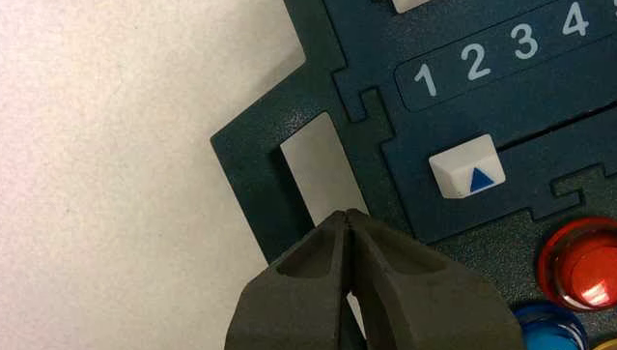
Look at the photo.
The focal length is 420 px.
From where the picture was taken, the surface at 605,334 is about 13.8 cm away.
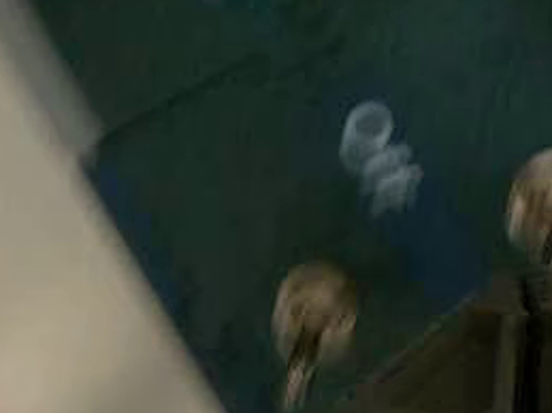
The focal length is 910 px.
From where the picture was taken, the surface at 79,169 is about 18.9 cm away.
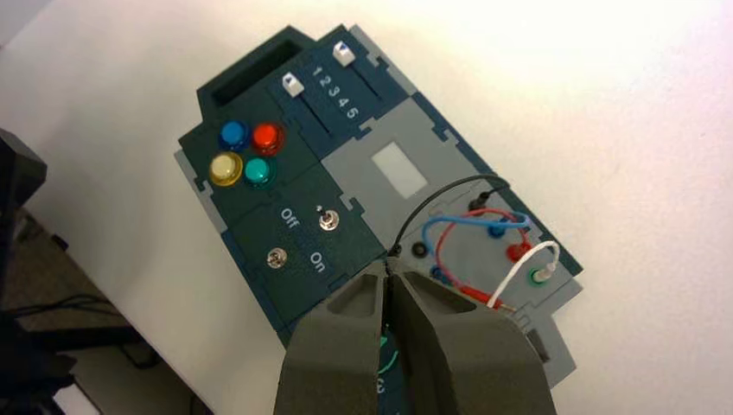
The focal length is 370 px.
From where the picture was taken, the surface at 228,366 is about 37.5 cm away.
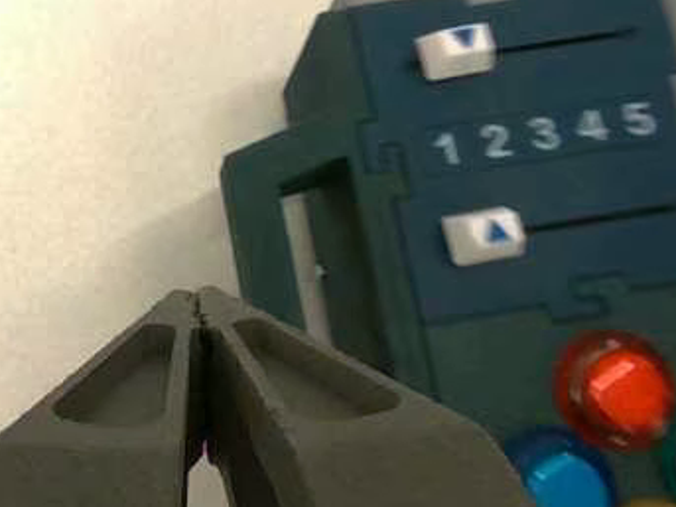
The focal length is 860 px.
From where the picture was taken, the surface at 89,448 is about 8.1 cm away.
